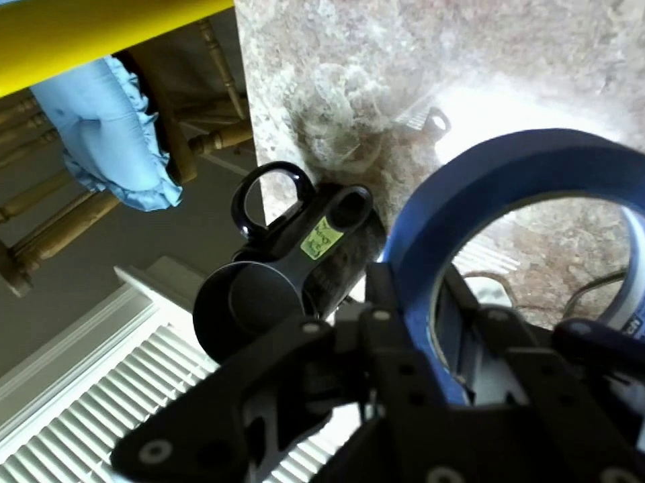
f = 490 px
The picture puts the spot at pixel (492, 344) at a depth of 11.6 centimeters.
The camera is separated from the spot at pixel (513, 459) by 8.3 centimeters.
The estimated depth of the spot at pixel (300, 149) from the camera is 39.3 centimeters.
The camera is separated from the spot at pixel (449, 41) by 27.4 centimeters.
